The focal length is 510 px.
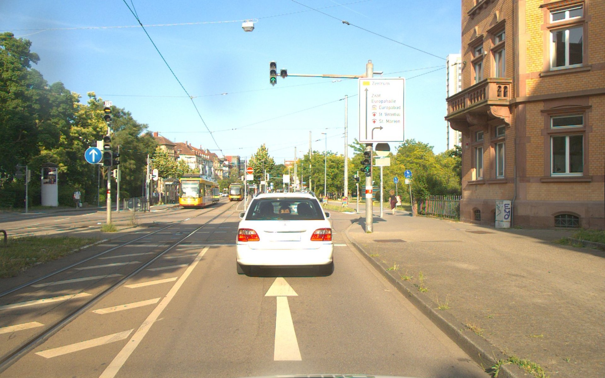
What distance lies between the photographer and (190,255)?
12.2 m

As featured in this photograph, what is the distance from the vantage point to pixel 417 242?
46.8ft

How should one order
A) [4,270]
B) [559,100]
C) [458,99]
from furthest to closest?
1. [458,99]
2. [559,100]
3. [4,270]

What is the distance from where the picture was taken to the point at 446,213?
26.9 meters

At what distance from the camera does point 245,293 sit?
7.77 m

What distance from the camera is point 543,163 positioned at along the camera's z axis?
61.5 ft

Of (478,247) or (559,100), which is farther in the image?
(559,100)

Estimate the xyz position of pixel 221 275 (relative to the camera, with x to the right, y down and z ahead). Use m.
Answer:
(-1.59, 1.57, 9.42)

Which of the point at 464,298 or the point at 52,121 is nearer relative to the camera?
the point at 464,298

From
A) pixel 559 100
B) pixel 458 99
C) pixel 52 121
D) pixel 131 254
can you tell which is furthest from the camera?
pixel 52 121

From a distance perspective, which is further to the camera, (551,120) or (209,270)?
(551,120)

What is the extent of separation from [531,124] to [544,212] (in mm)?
3123

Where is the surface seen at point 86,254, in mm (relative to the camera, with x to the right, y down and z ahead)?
(-5424, 1608, 12491)

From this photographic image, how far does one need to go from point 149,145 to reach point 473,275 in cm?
7351

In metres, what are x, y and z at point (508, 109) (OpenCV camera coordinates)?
(7.84, -2.84, 19.82)

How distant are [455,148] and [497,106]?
40.3 m

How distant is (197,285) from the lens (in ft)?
27.9

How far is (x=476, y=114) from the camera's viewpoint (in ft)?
71.5

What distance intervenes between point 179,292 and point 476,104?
53.0 feet

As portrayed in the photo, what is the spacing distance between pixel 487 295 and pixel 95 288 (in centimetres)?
599

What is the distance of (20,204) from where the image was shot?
4415 centimetres

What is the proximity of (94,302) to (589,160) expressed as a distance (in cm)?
1685

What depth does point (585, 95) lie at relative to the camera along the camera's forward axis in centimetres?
1783
